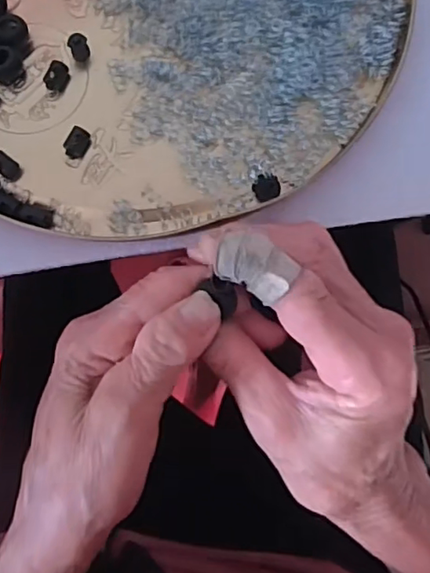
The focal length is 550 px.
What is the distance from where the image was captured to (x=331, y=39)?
27.0 cm

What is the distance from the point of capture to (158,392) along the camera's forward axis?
0.714 feet

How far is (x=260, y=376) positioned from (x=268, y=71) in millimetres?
147

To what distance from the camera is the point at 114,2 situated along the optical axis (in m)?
0.27

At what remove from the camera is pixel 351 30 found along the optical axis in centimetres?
27.1

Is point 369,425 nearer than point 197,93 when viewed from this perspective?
Yes

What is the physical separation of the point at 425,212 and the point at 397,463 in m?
0.12

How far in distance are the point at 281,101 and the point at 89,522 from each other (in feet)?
0.66

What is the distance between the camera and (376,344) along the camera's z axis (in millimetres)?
217

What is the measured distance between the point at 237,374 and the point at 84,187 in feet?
0.37

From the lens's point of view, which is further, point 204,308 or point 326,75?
point 326,75

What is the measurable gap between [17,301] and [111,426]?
37.7 cm

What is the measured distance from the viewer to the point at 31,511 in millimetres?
225

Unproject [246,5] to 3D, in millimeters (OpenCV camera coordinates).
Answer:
(17, -146, 269)

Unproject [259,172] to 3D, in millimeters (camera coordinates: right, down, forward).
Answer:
(21, -56, 265)

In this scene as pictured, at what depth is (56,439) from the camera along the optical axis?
0.22 meters

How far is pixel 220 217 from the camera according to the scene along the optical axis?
0.876 ft

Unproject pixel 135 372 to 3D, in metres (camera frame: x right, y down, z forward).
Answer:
(-0.032, 0.031, 0.219)

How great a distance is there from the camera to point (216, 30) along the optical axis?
0.27m

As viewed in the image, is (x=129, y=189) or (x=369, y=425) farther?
(x=129, y=189)

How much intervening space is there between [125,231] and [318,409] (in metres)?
0.11
